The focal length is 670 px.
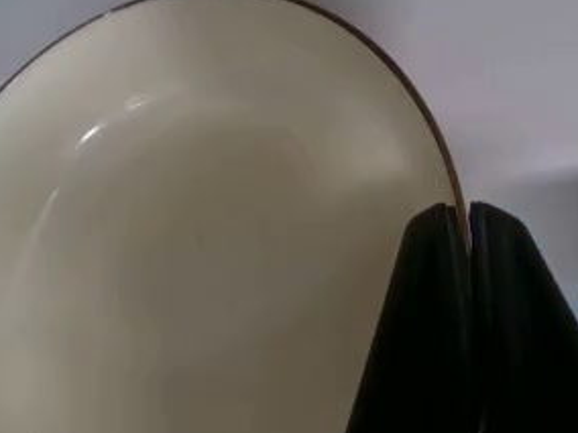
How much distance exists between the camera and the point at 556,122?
0.669ft

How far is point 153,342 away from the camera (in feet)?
0.551

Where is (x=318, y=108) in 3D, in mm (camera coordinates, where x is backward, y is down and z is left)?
(-153, -24, -7)

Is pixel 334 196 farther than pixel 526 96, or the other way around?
pixel 526 96

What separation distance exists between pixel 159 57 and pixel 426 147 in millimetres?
72

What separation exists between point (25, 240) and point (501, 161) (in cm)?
13.8

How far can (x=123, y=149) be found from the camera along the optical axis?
177 millimetres

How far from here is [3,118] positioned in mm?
176

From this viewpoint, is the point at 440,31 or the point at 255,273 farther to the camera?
the point at 440,31

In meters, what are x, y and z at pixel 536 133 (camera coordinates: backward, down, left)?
(-0.206, -0.027, -0.080)

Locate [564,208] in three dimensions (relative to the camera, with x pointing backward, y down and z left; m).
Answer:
(-0.443, -0.006, -0.193)

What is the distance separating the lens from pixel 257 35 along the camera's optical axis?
6.07 inches

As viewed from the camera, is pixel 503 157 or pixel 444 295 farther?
pixel 503 157

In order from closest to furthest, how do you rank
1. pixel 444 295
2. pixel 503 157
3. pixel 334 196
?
pixel 444 295 → pixel 334 196 → pixel 503 157

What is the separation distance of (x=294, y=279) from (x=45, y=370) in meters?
0.066

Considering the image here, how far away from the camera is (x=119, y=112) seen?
0.176 metres

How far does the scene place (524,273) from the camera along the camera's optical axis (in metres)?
0.090

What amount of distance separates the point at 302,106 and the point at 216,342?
0.193ft

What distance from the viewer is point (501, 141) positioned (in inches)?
8.25

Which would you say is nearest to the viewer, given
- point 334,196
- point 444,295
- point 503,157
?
point 444,295

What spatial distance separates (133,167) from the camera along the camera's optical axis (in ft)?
0.576

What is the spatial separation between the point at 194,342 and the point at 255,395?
0.020 metres

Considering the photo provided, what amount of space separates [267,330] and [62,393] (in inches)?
2.10
